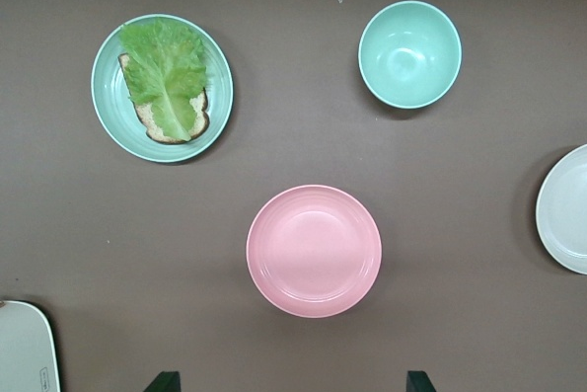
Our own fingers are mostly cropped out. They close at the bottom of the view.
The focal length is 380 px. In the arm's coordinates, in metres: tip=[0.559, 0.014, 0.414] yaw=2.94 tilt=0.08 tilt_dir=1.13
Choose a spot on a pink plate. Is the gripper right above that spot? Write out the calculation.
Pink plate: at (314, 245)
Spot straight below the gripper: (317, 231)
Offset right in the image: about -0.004 m
Offset up in the image: about -0.020 m
Image right, in the arm's axes = (cos(yaw), sin(yaw)) = (cos(2.94), sin(2.94)) = (-0.980, 0.200)
Image up, in the arm's axes = (-sin(yaw), cos(yaw)) = (-0.200, -0.980)
Move = offset right * image right + offset up * image up = -0.004 * (-0.980, 0.200) + (-0.020) * (-0.200, -0.980) = (0.008, 0.019) m
Target = tip + move = (0.559, 0.014) + (0.008, 0.019) = (0.567, 0.033) m
Distance to move = sqrt(0.008^2 + 0.019^2) = 0.021 m
Lined up (within 0.02 m)? 0.021 >= 0.02, so no
